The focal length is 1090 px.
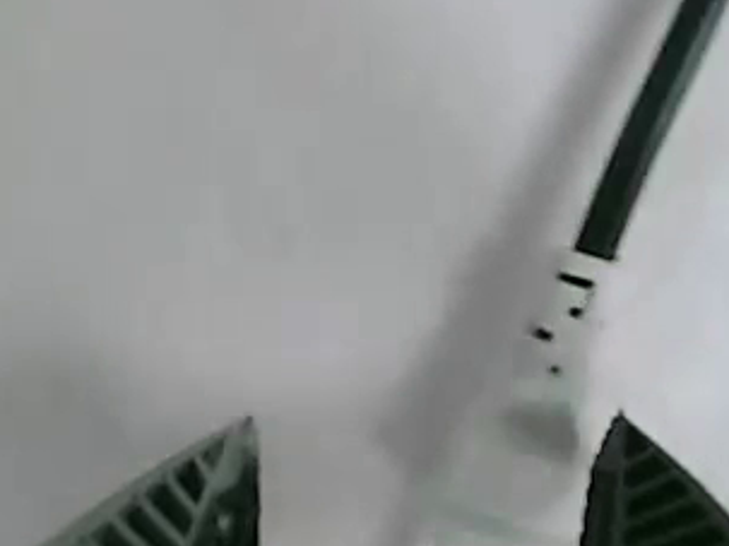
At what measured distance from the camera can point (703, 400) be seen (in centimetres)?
14.9

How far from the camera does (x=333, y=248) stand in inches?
5.82

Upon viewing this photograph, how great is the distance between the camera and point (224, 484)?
0.373 feet

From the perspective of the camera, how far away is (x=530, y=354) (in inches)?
5.86

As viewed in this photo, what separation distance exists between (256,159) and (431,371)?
0.038m

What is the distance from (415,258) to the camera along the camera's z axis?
0.485 ft

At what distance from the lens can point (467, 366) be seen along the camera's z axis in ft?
0.493

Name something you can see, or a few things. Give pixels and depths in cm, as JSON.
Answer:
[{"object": "plug", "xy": [528, 467], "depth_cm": 15.1}]

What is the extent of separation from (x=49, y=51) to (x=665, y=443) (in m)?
0.098

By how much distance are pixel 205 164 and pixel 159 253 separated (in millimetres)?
14

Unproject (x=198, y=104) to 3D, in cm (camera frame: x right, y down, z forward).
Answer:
(-2.2, -2.2, 14.4)

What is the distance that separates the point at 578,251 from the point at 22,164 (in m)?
0.075

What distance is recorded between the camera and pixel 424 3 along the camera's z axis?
141 millimetres

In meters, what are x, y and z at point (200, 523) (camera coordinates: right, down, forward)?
(-0.016, 0.025, 0.107)

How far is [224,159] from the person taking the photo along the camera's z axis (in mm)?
145
